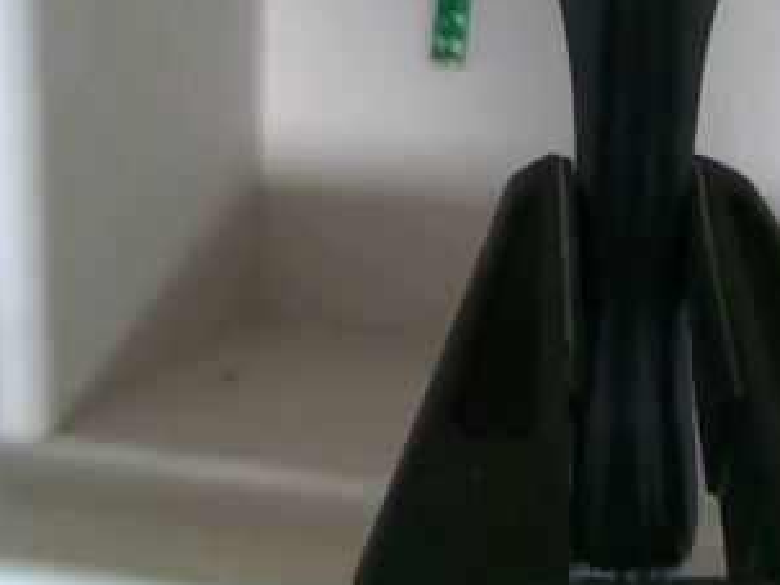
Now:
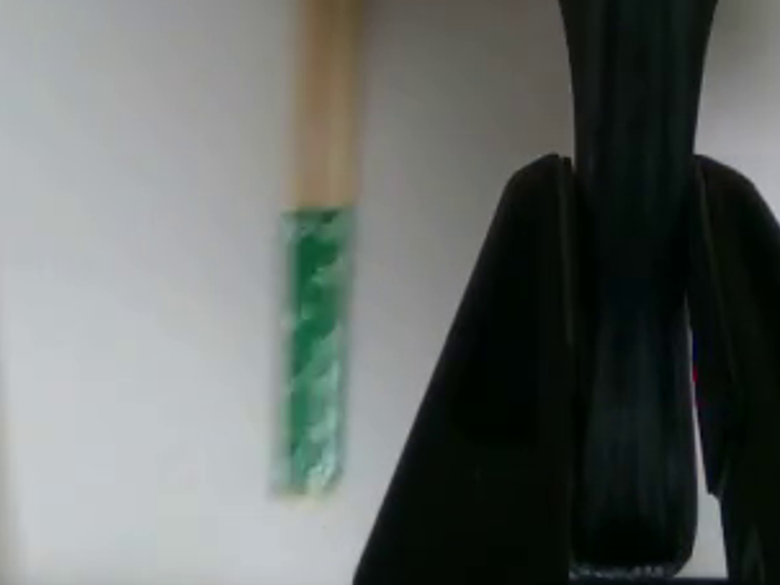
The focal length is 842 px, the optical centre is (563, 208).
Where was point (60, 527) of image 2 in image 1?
[297, 90]
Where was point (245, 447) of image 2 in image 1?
[412, 38]
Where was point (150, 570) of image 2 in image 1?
[348, 123]
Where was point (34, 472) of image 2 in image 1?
[286, 53]
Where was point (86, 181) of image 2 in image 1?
out of view
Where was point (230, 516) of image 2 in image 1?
[399, 85]
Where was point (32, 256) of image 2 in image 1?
out of view
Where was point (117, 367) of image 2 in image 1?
out of view
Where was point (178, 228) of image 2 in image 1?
out of view
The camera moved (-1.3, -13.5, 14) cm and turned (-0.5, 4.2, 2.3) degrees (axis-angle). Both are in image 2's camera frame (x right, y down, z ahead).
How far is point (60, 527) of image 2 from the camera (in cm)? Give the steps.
Match in image 1: (297, 90)
Lens distortion: small
With the camera's turn undone = (297, 90) rotated by (0.5, -4.2, -2.3) degrees = (222, 92)
Shift in y = 92 − 527 = -435 px
Pixels from centre = 92 − 208 = -116 px
Depth = (focal length × move down − pixels from centre × move ahead) ÷ shift = (842 × (-13.5) − (-116) × 14) ÷ (-435) = (-11367 − (-1624)) ÷ (-435) = -9743 ÷ (-435) = 22.4 cm
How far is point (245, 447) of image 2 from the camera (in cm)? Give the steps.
Match in image 1: (412, 38)
Lens distortion: small
With the camera's turn undone = (412, 38) rotated by (0.5, -4.2, -2.3) degrees = (340, 35)
Shift in y = 35 − 447 = -412 px
Pixels from centre = 35 − 208 = -173 px
Depth = (focal length × move down − pixels from centre × move ahead) ÷ shift = (842 × (-13.5) − (-173) × 14) ÷ (-412) = (-11367 − (-2422)) ÷ (-412) = -8945 ÷ (-412) = 21.7 cm
